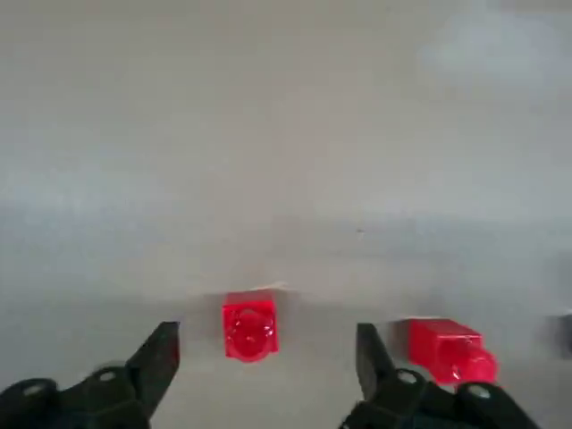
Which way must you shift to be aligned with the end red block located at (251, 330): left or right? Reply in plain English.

Confirmed: left.

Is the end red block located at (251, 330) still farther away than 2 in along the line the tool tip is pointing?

no

